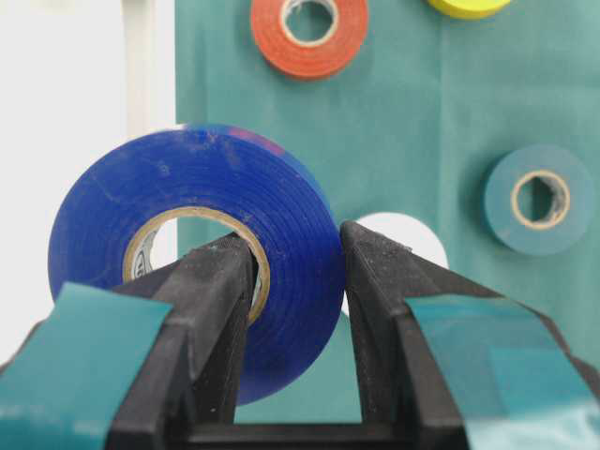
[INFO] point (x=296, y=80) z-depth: 15.7 inches
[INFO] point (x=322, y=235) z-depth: 5.8 inches
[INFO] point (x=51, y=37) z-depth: 15.7 inches
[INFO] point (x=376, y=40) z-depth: 15.7 inches
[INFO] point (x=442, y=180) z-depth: 15.8 inches
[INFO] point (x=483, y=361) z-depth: 3.0 inches
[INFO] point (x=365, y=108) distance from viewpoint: 15.7 inches
